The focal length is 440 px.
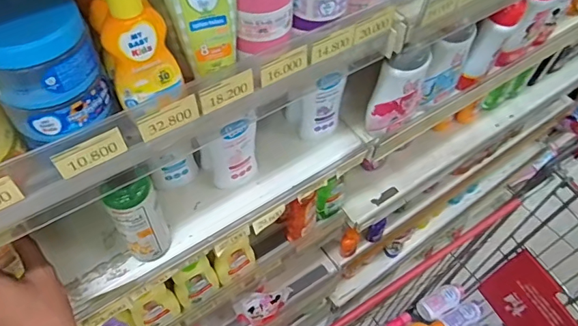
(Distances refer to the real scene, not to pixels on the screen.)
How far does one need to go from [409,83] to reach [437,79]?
0.297ft

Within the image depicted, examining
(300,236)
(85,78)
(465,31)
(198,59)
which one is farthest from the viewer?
(300,236)

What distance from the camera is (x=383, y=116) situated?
593 millimetres

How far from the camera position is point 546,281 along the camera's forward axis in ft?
2.96

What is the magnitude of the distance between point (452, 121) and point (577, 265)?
0.35 meters

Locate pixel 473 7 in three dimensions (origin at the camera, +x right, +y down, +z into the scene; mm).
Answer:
(334, -283, 785)

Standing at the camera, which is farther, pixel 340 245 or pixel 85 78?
pixel 340 245

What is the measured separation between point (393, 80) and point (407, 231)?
76.1cm

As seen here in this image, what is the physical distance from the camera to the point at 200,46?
0.34 m

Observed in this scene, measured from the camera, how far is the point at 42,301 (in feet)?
1.29

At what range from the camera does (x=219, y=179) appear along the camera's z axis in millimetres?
563

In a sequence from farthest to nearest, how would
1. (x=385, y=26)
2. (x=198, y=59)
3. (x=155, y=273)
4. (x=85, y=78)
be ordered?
(x=155, y=273)
(x=385, y=26)
(x=198, y=59)
(x=85, y=78)

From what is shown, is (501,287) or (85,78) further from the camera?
(501,287)

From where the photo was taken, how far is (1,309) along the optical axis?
1.243ft

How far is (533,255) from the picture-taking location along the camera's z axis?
36.10 inches

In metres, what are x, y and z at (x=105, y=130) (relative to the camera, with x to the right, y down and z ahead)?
(-0.141, -0.025, 0.328)

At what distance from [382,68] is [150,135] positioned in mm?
321

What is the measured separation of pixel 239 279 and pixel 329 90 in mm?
339

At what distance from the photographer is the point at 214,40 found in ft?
1.13

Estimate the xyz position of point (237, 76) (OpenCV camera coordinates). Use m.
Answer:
(-0.045, -0.075, 0.372)

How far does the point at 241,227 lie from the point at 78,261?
7.91 inches

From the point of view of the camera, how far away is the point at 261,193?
1.906 ft

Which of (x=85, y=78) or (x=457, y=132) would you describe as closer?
(x=85, y=78)
